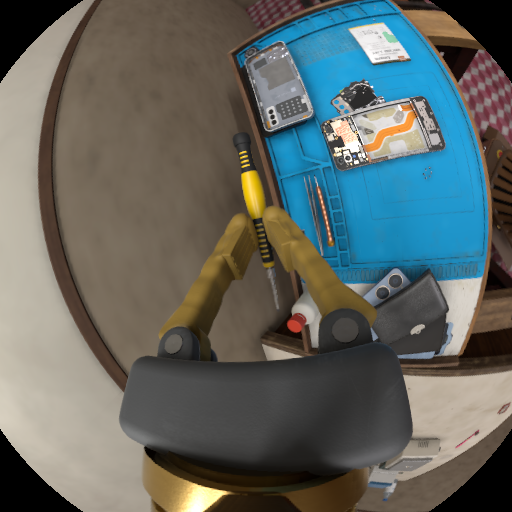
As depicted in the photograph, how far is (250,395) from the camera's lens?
3.5 centimetres

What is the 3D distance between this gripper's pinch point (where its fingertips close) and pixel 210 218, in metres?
0.24

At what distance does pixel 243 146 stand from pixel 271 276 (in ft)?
0.32

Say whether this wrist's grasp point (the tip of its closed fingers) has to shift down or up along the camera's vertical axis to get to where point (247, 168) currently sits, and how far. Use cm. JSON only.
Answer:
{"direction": "up", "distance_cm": 4.0}

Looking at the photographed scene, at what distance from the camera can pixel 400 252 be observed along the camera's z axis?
0.637 ft

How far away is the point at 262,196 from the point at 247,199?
0.01m

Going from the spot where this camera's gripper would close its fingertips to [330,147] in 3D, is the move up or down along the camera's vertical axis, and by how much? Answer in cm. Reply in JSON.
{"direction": "up", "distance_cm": 11.8}

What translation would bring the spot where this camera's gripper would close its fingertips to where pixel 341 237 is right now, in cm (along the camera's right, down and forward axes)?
(11.4, -0.4, 10.2)

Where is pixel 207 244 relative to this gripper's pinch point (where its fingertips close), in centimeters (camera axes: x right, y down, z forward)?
(-9.4, 0.0, 20.6)

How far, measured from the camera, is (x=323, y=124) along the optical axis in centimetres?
19.0

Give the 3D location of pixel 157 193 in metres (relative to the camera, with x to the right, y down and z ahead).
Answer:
(-0.160, -0.102, 0.262)

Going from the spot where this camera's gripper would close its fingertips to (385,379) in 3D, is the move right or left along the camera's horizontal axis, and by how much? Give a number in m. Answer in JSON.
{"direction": "right", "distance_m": 0.026}

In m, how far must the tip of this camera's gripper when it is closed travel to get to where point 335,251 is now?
0.16

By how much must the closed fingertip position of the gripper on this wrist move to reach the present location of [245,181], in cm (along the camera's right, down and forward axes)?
(-1.1, -3.1, -1.1)

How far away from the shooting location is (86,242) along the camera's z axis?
0.574 ft

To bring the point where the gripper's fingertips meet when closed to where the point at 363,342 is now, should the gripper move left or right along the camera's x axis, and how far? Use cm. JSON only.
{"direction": "right", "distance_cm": 3.0}

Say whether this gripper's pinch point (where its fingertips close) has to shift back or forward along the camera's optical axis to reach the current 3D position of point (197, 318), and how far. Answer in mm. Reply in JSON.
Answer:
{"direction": "back", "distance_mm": 55}

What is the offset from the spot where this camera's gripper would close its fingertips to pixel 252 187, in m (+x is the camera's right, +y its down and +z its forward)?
(-0.006, -0.026, -0.012)

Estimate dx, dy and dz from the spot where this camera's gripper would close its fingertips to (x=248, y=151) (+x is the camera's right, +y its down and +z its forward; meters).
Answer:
(-0.009, -0.054, -0.015)
